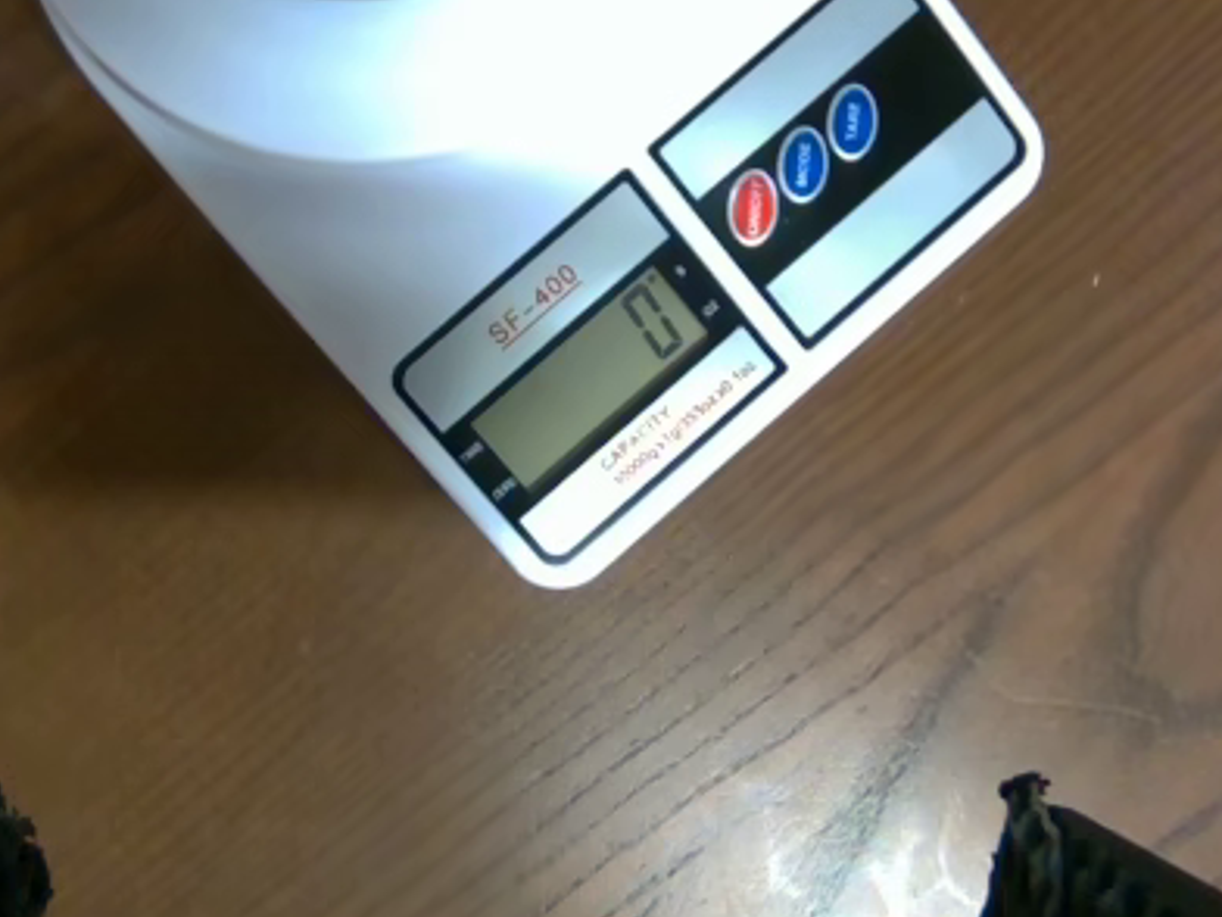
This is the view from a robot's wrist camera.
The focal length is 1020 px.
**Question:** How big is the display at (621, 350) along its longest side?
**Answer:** 5.1 centimeters

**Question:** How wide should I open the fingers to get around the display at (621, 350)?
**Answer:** 1.9 centimeters

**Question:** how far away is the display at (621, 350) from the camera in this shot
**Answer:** 21.7 centimeters

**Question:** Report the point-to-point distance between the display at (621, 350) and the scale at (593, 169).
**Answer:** 3.8 centimeters

